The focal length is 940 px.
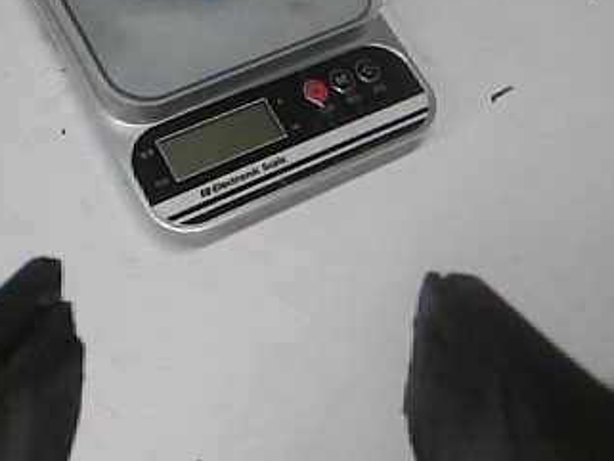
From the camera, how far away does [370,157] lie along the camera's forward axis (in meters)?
0.418

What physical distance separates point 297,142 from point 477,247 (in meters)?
0.095

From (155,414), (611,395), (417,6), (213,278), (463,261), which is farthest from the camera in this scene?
(417,6)

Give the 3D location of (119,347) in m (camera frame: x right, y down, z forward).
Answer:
(-0.074, 0.046, 0.377)

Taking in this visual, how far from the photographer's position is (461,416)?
10.6 cm

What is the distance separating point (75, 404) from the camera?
121 mm

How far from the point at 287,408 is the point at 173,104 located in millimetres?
132

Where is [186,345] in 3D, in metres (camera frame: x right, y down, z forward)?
(-0.049, 0.046, 0.383)

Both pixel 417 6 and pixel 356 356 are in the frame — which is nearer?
pixel 356 356

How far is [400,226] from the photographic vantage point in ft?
1.396

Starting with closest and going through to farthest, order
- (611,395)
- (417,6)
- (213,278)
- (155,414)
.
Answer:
(611,395) < (155,414) < (213,278) < (417,6)

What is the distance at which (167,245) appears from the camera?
1.304 ft

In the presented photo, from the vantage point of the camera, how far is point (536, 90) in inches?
18.60

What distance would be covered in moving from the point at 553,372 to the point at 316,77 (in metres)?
0.338

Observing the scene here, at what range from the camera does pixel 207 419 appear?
1.228 feet

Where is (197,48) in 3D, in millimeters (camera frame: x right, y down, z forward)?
(-47, -78, 396)

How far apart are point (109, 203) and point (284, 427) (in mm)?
117

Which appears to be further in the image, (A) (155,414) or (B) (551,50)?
(B) (551,50)

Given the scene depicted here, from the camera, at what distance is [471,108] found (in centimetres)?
46.0

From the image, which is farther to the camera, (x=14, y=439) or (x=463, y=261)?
(x=463, y=261)

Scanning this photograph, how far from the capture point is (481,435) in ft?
0.333

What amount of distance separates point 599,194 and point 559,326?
7.3 cm

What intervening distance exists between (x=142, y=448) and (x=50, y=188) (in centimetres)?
11.4
